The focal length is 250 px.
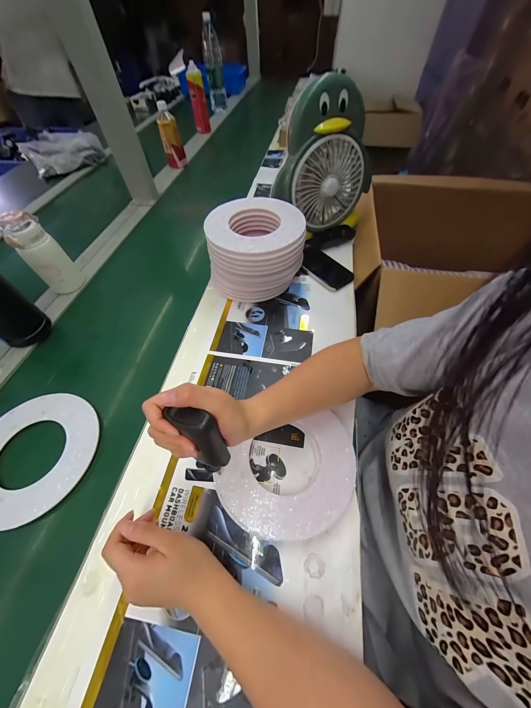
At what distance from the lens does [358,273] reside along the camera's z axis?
65.4cm

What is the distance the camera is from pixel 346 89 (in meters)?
0.480

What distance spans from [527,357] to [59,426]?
0.599 meters

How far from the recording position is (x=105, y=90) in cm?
63.0

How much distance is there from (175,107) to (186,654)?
251.9 centimetres

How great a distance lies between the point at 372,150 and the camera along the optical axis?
67.24 inches

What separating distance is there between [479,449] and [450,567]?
0.343ft

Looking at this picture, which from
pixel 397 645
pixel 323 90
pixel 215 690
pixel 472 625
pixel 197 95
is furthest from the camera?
pixel 197 95

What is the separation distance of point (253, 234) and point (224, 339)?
0.831ft

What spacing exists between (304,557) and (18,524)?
378 mm

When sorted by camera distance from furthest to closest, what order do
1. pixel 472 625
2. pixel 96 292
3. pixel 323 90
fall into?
pixel 96 292
pixel 323 90
pixel 472 625

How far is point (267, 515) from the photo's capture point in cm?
31.5

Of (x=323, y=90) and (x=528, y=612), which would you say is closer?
(x=528, y=612)

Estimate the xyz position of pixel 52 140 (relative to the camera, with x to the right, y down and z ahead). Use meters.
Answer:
(-0.820, -0.822, 0.948)

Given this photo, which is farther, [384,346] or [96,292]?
[96,292]

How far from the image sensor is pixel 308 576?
0.973 feet

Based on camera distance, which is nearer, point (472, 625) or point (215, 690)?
point (472, 625)

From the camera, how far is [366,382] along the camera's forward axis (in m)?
0.372

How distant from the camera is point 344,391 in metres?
0.363

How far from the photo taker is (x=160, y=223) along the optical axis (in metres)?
0.699

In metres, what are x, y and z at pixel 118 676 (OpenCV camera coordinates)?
(-0.153, 0.335, 0.256)

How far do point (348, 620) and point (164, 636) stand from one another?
20.6cm

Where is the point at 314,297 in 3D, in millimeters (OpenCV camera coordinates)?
(109, -125, 548)
